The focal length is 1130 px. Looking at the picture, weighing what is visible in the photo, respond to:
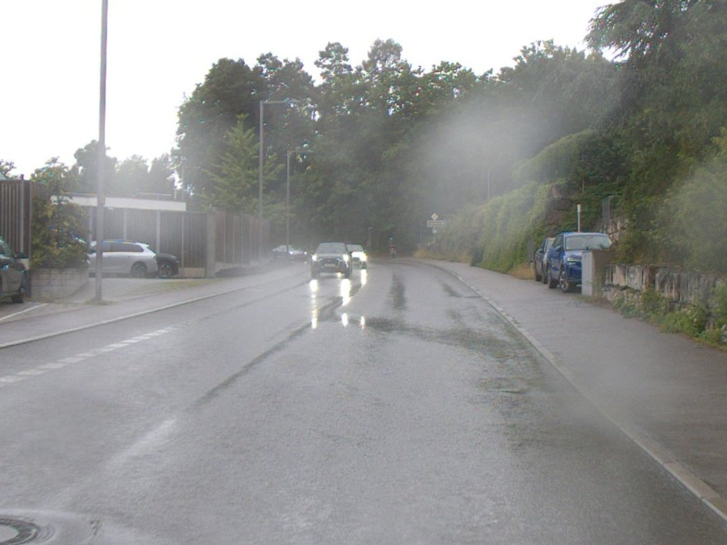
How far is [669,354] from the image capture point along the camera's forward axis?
602 inches

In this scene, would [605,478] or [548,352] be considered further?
[548,352]

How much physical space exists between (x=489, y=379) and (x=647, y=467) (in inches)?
209

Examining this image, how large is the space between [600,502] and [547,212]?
3938 cm

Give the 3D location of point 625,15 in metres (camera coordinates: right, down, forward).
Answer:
(7.21, -6.73, 30.75)

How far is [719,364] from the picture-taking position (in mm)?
13775

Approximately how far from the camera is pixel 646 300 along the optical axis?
69.8 ft

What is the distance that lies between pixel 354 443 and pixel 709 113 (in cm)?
1574

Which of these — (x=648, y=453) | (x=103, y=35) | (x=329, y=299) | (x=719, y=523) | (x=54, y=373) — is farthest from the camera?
(x=329, y=299)

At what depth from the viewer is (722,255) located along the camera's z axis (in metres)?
17.8

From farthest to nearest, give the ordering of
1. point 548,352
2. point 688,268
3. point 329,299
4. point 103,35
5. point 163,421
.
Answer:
point 329,299
point 103,35
point 688,268
point 548,352
point 163,421

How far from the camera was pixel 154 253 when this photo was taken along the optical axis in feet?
151

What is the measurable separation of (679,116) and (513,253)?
957 inches

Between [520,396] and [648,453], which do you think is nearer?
[648,453]

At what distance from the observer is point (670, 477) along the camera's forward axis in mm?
7742

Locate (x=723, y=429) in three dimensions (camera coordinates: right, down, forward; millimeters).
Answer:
(2964, 1232, 9294)

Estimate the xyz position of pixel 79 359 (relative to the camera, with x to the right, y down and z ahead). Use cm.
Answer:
(-363, 106, 1451)

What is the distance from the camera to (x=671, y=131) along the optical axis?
25658 mm

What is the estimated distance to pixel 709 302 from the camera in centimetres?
1716

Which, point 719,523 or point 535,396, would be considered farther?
point 535,396

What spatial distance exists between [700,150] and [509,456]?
16725mm

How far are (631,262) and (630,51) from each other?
15.7 feet

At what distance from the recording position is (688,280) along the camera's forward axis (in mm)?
18866
